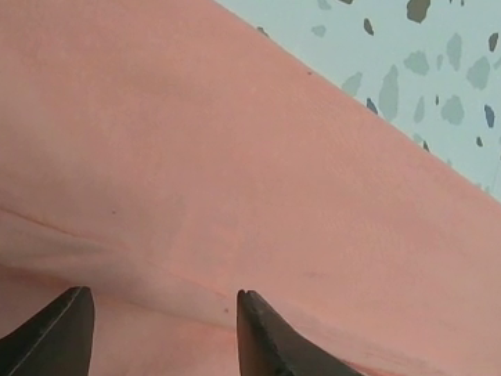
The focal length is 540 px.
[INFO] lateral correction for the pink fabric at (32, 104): Left.
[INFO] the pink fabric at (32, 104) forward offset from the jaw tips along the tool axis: 5.7 centimetres.
